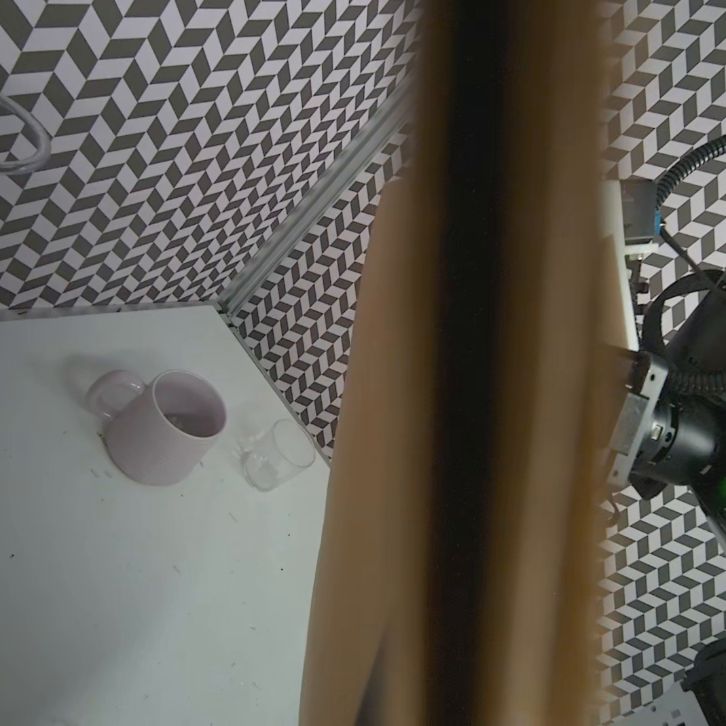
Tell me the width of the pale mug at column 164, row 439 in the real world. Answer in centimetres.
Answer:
13.1 centimetres
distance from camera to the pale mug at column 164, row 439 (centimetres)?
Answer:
48.5 centimetres
